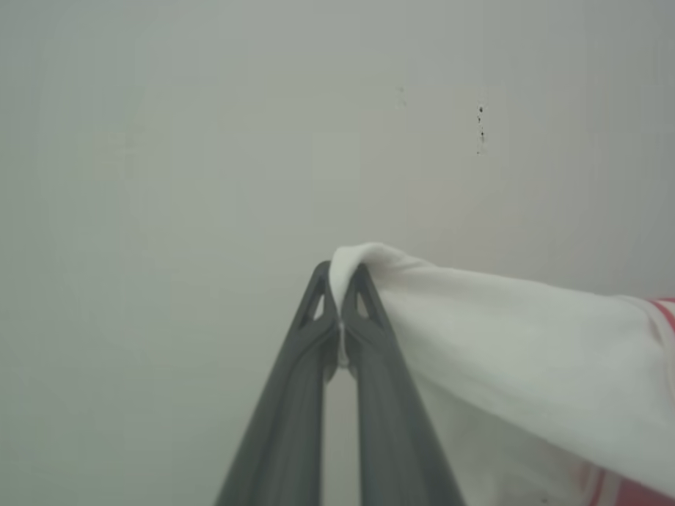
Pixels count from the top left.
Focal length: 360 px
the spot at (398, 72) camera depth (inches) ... 15.4
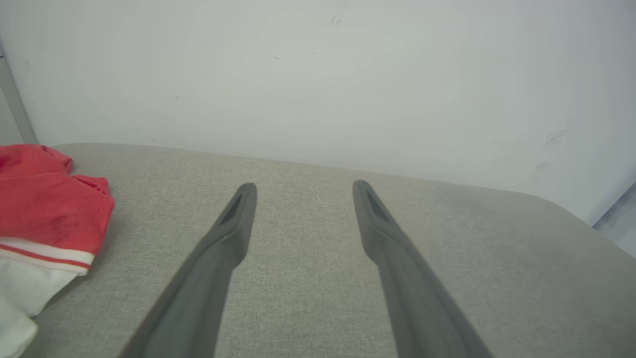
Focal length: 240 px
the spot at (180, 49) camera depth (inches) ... 19.1
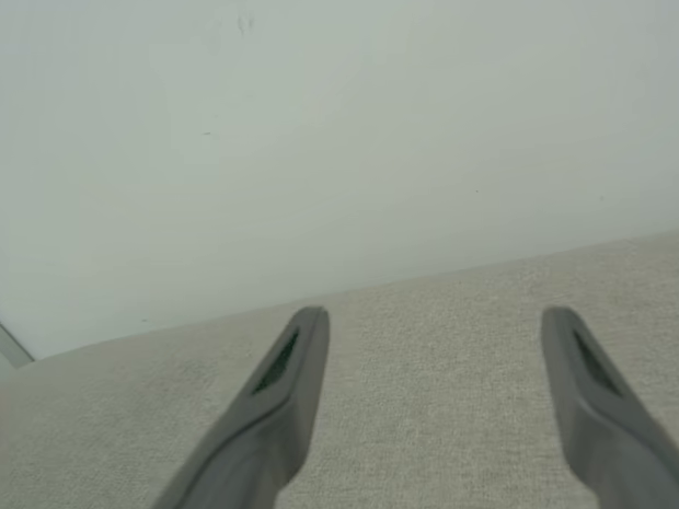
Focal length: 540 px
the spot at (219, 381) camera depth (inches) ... 17.7
